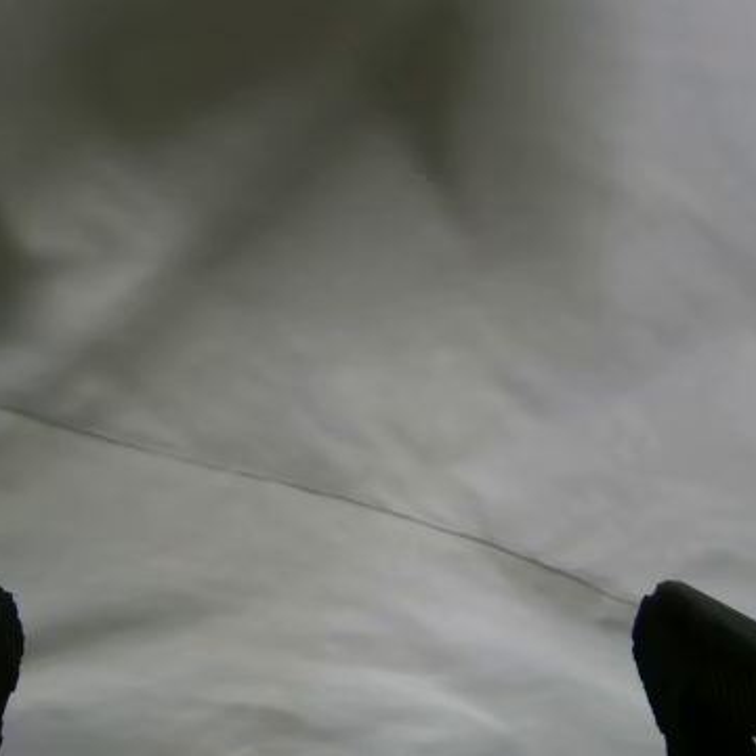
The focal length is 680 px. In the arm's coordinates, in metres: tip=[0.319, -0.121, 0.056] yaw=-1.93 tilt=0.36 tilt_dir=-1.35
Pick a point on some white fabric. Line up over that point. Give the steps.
White fabric: at (202, 280)
Going straight down, the gripper lands at: (238, 455)
Gap right in the image ≈ -0.006 m
Gap up in the image ≈ 0.039 m
Image right, in the arm's axes = (cos(yaw), sin(yaw)) = (cos(-1.93), sin(-1.93)) = (-0.352, -0.936)
Image up, in the arm's axes = (-sin(yaw), cos(yaw)) = (0.936, -0.352)
Move = gap right * image right + gap up * image up = -0.006 * (-0.352, -0.936) + 0.039 * (0.936, -0.352) = (0.039, -0.008) m
New position = tip + move = (0.319, -0.121) + (0.039, -0.008) = (0.358, -0.129) m
Distance to move = sqrt(0.039^2 + (-0.008)^2) = 0.040 m
Lined up already (within 0.02 m)? 0.040 >= 0.02, so no
